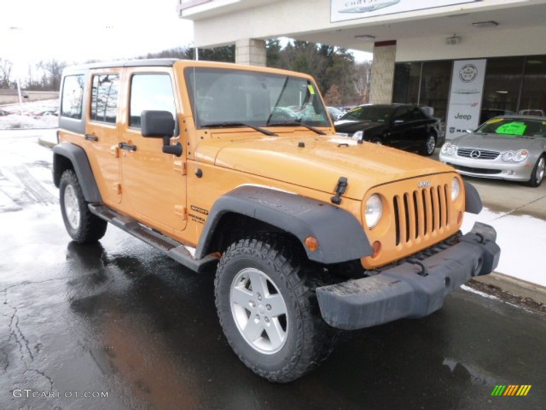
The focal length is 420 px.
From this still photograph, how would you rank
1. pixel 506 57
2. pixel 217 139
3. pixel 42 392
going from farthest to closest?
pixel 506 57, pixel 217 139, pixel 42 392

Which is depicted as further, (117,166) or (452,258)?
(117,166)

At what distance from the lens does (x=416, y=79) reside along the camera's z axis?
1595 centimetres

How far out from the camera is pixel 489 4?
8562mm

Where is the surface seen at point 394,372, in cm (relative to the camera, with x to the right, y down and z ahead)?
(83, 114, 289)

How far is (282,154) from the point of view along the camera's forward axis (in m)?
2.81

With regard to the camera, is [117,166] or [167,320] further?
[117,166]

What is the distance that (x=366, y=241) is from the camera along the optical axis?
230 cm

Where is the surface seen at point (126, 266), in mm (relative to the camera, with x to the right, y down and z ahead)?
(-1578, 664, 4562)

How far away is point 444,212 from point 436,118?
36.5ft

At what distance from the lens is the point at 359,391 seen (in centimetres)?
269

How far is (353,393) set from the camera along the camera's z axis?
2.66 metres

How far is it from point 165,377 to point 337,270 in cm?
132

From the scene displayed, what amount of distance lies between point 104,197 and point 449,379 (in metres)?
3.65

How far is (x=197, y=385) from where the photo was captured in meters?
2.69

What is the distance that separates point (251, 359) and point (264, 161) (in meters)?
1.29

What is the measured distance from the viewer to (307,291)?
93.4 inches

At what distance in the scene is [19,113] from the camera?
3034cm

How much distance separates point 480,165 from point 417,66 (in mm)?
8491

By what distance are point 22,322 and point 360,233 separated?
285cm

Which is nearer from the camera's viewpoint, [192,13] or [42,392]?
[42,392]

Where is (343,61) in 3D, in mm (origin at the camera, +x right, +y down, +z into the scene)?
(8558, -17539, 51656)

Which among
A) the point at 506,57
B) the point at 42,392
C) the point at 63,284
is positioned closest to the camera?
the point at 42,392
